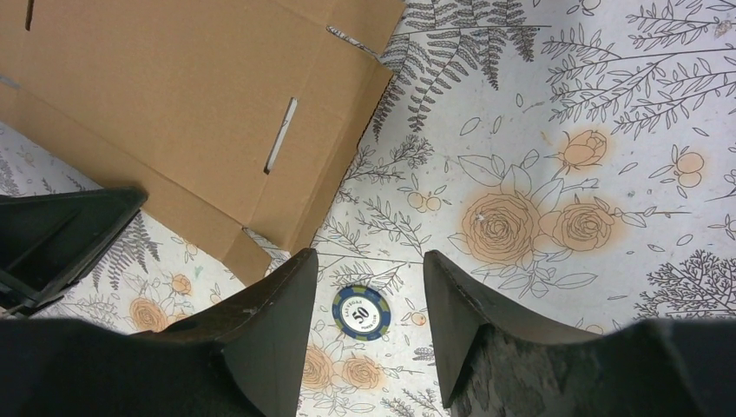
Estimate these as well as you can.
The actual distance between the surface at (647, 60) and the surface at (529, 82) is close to 4.8 centimeters.
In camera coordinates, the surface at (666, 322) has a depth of 3.4 centimeters.
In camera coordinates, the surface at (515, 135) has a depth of 18.8 centimeters.
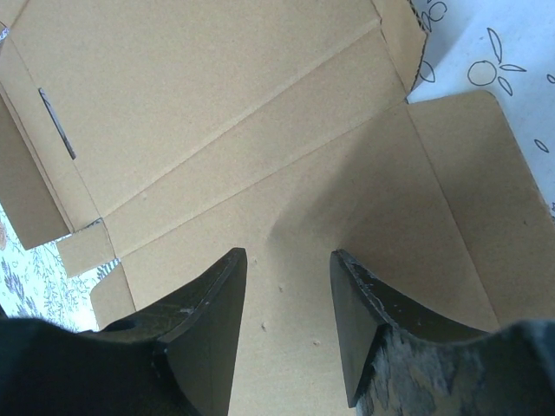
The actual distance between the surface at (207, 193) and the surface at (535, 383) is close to 16.8 centimeters.
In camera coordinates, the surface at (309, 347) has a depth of 16.3 centimeters.
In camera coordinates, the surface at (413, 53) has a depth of 12.8 centimeters.
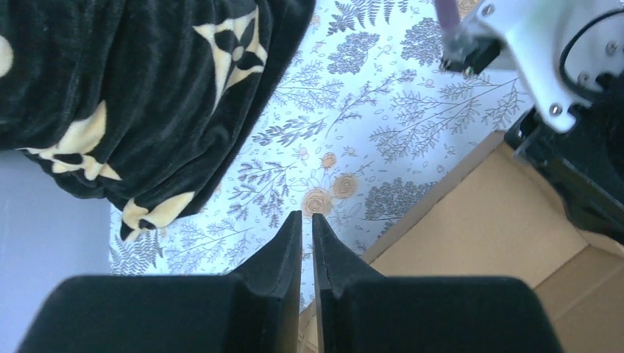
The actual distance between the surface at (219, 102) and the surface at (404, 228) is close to 29.2 centimeters.
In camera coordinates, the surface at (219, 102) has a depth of 43.2 centimeters.
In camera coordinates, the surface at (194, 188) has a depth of 43.9 centimeters.
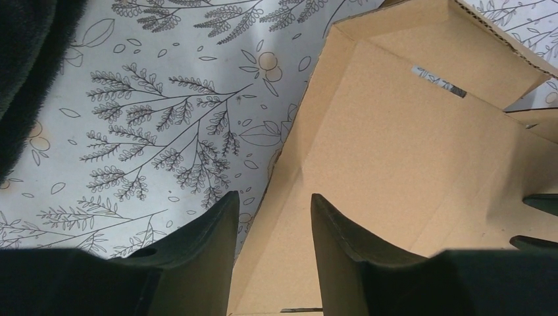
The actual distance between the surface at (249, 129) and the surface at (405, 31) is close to 10.1 centimeters.
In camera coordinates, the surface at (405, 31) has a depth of 14.5 centimeters.
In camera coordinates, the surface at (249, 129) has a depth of 17.5 centimeters.
